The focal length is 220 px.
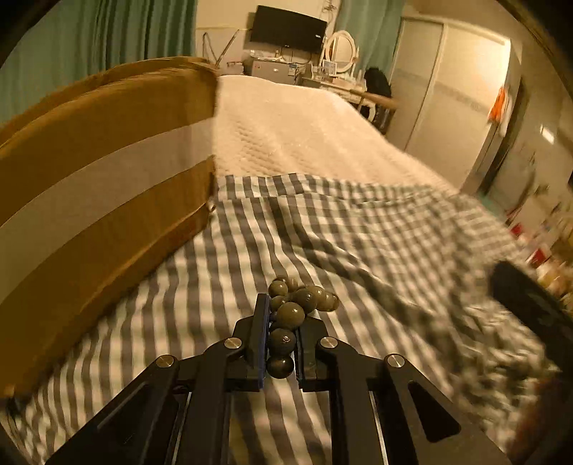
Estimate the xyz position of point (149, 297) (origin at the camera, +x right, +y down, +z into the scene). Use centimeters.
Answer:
(-9.8, 4.6, 13.1)

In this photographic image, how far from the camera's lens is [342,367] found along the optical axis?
60 mm

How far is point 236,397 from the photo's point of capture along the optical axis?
99mm

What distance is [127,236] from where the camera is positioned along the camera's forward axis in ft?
0.363

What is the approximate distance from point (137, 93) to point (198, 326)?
0.142 m

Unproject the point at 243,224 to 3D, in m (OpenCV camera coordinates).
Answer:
(-0.039, -0.007, 0.198)

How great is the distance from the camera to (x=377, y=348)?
5.28 inches

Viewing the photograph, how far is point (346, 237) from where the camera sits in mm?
207

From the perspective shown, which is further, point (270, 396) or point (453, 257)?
point (453, 257)

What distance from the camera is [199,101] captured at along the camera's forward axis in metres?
0.107

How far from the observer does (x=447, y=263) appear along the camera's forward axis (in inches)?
8.02

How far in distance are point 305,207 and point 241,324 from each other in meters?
0.154

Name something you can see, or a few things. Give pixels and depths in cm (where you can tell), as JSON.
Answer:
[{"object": "taped cardboard box", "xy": [100, 186], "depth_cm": 7.9}, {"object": "dark bead bracelet", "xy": [294, 315]}, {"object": "checked sheet", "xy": [376, 250], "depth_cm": 20.3}]

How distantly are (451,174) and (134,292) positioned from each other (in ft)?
7.543

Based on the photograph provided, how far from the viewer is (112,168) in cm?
8.1

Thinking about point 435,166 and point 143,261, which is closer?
point 143,261

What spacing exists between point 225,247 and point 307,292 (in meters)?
0.097

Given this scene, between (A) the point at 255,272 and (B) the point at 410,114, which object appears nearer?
(A) the point at 255,272
